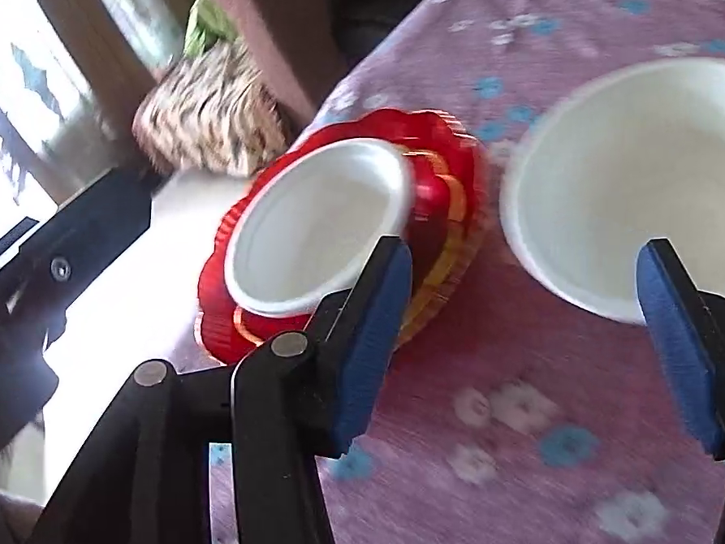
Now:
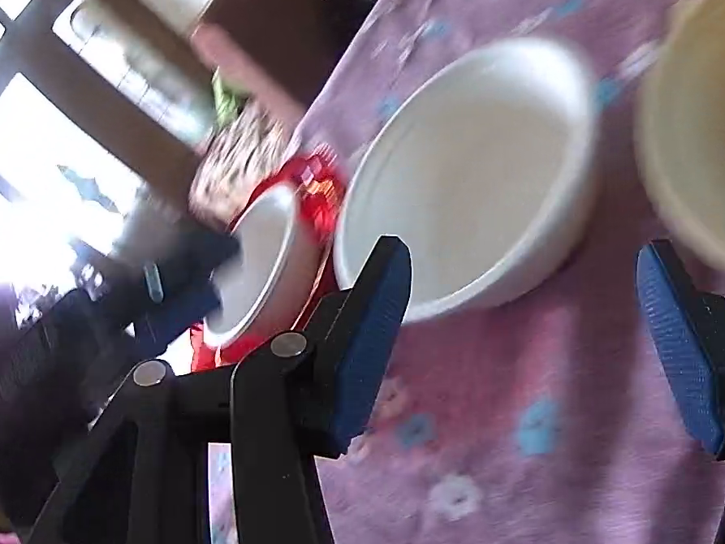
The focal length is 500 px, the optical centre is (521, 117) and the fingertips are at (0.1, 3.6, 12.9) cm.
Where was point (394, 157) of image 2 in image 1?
[568, 141]
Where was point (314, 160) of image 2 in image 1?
[416, 119]
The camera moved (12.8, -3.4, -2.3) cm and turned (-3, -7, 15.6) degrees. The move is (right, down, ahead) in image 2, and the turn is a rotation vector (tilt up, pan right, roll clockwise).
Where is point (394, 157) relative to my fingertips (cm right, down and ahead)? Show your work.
In image 1: (568, 141)
Lens distortion: small
With the camera's turn undone = (568, 141) rotated by (3, 7, -15.6) degrees = (631, 93)
Disparity in x = 631 - 394 = 237 px
Pixels from centre = 631 - 521 = 110 px
Depth = (focal length × move right - pixels from centre × move ahead) / disparity = (500 × 12.8 - 110 × (-2.3)) / 237 = (6400 - (-253)) / 237 = 6653 / 237 = 28.1 cm
Right of the camera ≈ -7.3 cm
Down from the camera ≈ 2.3 cm
From the fingertips = (right, down, depth) - fingertips = (-7.3, 2.3, 28.1) - (0.1, 3.6, 12.9) = (-7.4, -1.3, 15.2) cm
Is that point where the fingertips would close? no
